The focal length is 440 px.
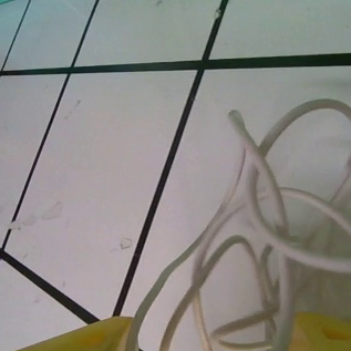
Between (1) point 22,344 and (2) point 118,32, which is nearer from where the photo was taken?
(1) point 22,344

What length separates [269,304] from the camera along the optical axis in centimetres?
11.1

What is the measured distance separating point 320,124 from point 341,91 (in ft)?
0.034

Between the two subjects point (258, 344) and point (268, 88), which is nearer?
point (258, 344)

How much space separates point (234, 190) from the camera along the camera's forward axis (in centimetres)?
13.1

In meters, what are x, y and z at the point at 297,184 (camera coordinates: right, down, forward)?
(0.033, 0.002, 0.116)

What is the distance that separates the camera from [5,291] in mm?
209

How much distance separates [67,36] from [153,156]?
0.124 m

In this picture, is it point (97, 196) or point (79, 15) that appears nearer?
point (97, 196)

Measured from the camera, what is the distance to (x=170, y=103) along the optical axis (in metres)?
0.166

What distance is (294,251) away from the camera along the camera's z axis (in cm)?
10.5

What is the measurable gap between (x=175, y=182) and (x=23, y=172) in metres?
0.116

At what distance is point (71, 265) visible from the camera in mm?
178

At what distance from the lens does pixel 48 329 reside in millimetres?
176

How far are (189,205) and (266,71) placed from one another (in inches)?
1.93

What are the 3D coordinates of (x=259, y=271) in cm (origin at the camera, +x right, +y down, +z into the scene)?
(2.3, 2.6, 11.6)

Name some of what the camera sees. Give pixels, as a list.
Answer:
- white cable (290, 228)

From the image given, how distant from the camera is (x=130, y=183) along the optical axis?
168 millimetres
